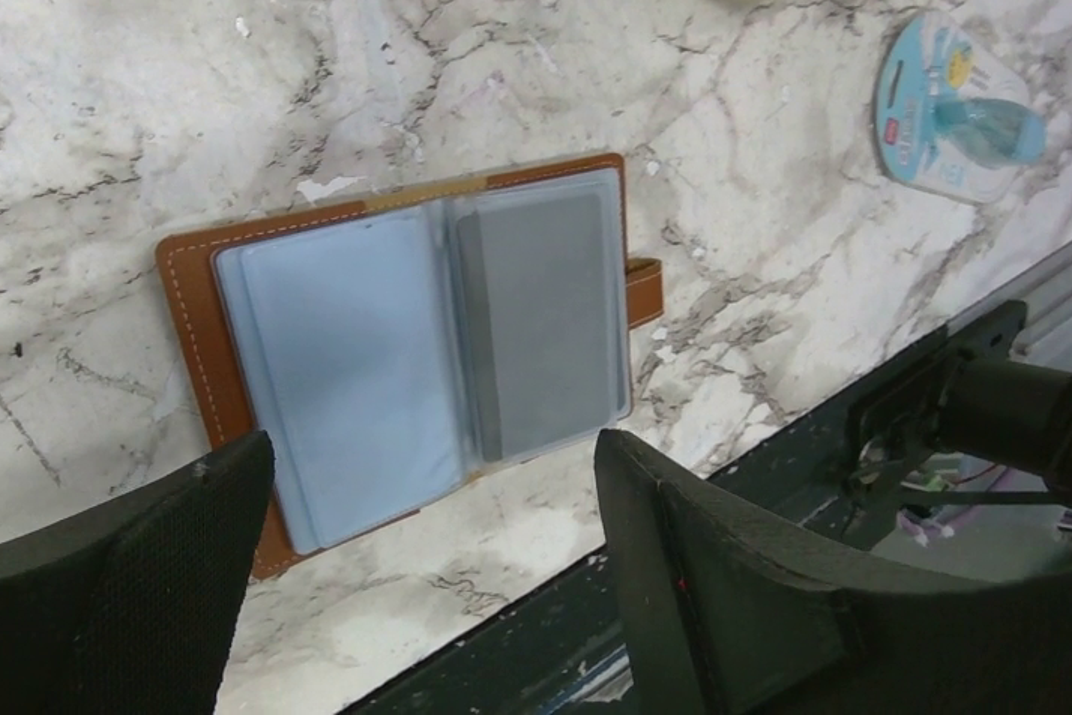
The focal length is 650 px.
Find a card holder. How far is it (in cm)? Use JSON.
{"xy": [413, 325], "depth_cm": 19.6}
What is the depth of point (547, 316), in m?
0.219
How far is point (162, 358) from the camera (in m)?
0.173
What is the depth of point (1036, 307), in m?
0.467
